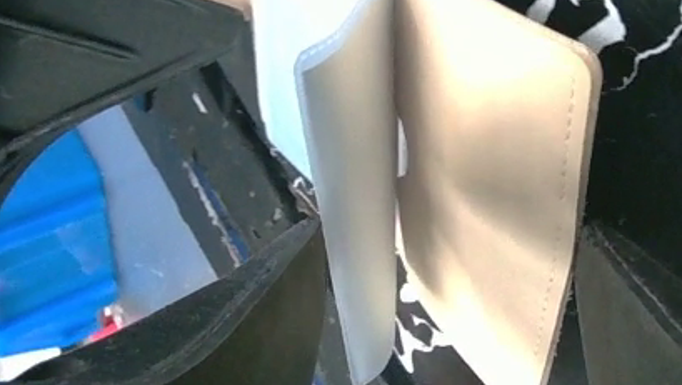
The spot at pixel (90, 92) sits twenty-three centimetres from the camera.
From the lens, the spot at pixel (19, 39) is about twenty-two centimetres away.
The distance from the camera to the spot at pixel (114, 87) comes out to twenty-three centimetres.
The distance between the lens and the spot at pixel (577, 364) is eighteen centimetres.
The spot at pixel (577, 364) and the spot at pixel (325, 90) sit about ten centimetres from each other.
